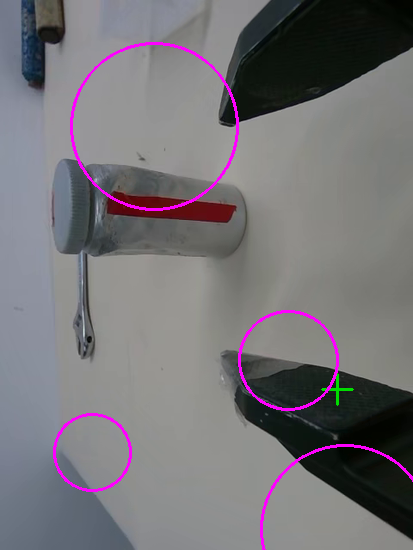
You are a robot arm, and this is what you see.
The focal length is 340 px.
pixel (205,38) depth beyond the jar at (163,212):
5.1 cm
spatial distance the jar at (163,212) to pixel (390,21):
13.5 cm
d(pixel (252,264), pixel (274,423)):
14.3 cm
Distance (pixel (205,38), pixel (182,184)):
12.1 cm
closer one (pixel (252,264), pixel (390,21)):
pixel (390,21)
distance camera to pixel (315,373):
7.9 cm
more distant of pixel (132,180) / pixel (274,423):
pixel (132,180)
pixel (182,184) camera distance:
19.4 cm
